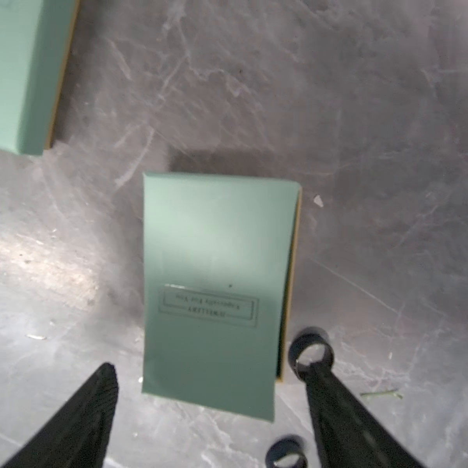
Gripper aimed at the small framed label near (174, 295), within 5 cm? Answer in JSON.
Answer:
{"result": true}
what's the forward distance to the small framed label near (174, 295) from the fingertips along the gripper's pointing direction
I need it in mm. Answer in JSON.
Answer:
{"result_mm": 9}
